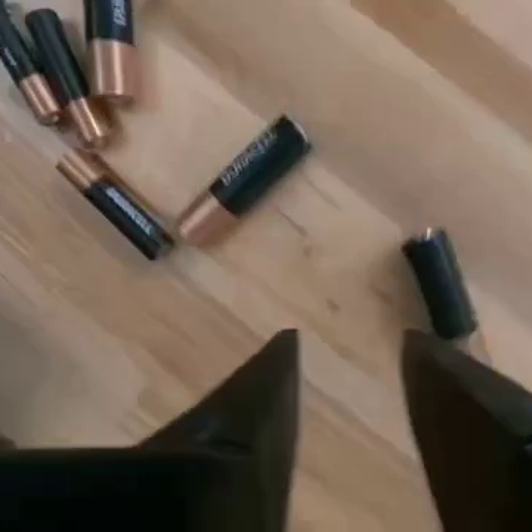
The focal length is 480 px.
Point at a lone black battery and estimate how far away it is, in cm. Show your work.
Location: (439, 285)
Endpoints: (422, 234), (462, 338)
Apparent span = √((462 − 422)² + (338 − 234)²) = 111 px
Actual span ≈ 3.5 cm
Distance from the camera = focal length × actual span ÷ apparent span = 480 × 3.5 ÷ 111 = 15.1 cm
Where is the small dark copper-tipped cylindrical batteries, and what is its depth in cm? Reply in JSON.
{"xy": [89, 121], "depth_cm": 15.1}
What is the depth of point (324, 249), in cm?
15.5
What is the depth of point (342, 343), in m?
0.16
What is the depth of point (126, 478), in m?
0.03
